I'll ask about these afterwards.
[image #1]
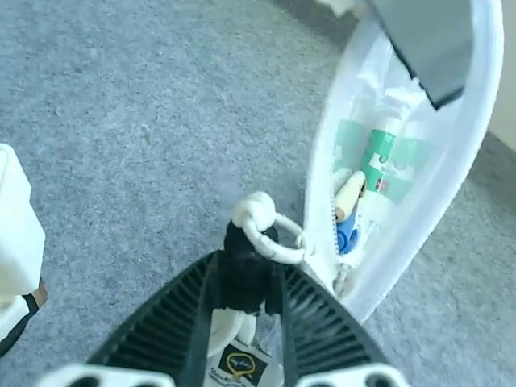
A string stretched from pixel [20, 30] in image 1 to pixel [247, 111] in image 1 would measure two hundred forty-eight millimetres.
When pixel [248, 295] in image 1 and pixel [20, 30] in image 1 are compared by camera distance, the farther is pixel [20, 30] in image 1.
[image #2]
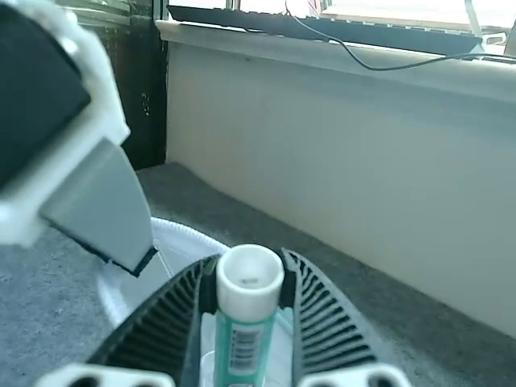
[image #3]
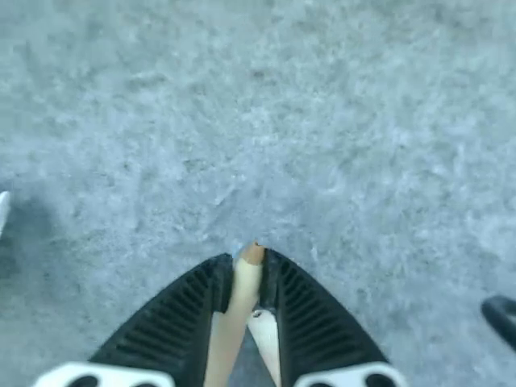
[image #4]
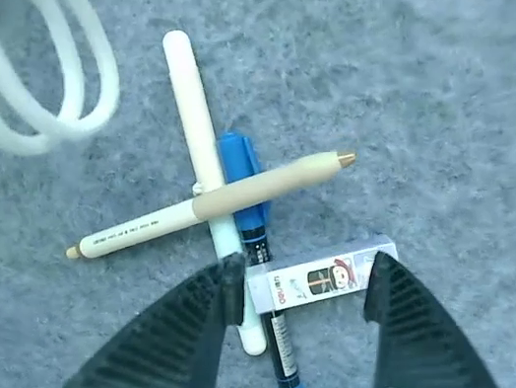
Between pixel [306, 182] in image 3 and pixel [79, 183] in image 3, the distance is eighty-seven millimetres.
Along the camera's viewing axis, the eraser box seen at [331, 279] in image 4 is one hundred seventy-three millimetres out.
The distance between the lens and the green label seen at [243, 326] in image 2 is one hundred eight millimetres.
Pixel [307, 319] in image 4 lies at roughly one hundred ninety-nine millimetres from the camera.
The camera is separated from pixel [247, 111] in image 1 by three hundred eighty-seven millimetres.
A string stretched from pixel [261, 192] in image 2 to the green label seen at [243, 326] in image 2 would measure five hundred five millimetres.
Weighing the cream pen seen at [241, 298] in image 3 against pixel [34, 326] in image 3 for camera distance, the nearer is the cream pen seen at [241, 298] in image 3.
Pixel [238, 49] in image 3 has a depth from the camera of one hundred nineteen millimetres.
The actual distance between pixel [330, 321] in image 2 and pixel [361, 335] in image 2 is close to eight millimetres.
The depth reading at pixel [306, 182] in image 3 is one hundred thirty-two millimetres.
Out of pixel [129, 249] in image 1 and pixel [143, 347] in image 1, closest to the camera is pixel [143, 347] in image 1.
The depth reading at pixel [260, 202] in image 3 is one hundred thirty-six millimetres.
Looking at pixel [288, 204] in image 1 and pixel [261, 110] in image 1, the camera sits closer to pixel [288, 204] in image 1.
